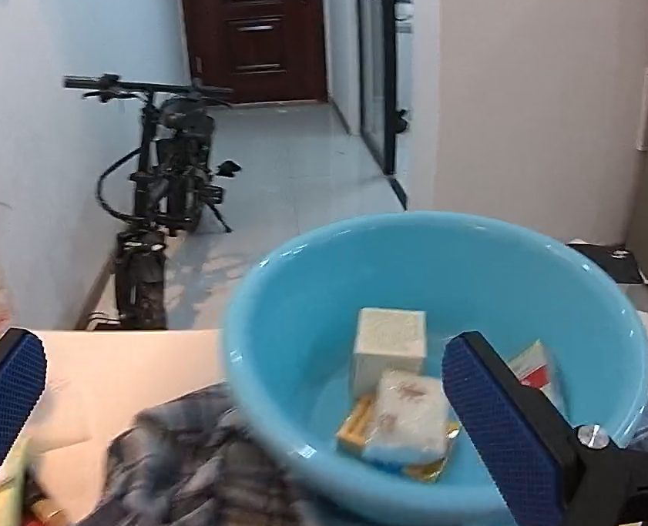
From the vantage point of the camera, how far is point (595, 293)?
0.337m

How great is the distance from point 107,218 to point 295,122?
6.738ft

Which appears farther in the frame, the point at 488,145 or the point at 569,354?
the point at 488,145

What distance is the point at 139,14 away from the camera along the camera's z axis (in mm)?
2176

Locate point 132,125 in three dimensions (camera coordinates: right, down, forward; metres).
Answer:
(-0.948, -0.676, 2.143)

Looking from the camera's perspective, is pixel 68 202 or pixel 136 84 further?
pixel 68 202

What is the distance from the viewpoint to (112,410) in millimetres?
380

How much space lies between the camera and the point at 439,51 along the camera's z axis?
1321 mm

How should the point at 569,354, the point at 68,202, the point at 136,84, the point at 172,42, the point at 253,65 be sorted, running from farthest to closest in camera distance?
the point at 253,65 → the point at 172,42 → the point at 68,202 → the point at 136,84 → the point at 569,354

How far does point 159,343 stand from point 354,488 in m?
0.315

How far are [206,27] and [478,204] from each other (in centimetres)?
288.6

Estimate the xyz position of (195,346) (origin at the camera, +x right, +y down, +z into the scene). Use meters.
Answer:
(-0.126, 0.086, 0.459)

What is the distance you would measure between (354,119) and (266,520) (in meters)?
3.150

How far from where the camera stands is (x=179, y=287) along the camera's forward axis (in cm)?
176.6

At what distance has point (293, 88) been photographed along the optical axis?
3.797 meters

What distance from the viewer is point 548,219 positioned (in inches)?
66.56

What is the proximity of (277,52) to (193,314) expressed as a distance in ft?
9.019

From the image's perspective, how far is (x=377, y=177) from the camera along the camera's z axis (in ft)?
8.604

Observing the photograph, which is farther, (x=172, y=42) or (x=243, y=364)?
(x=172, y=42)

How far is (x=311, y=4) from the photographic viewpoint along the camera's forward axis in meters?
3.426

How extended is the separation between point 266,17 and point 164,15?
0.983m

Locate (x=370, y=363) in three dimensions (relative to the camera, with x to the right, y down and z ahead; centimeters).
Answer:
(3.8, 7.9, 36.8)

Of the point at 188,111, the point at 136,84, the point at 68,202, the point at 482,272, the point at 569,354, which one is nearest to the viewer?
the point at 569,354
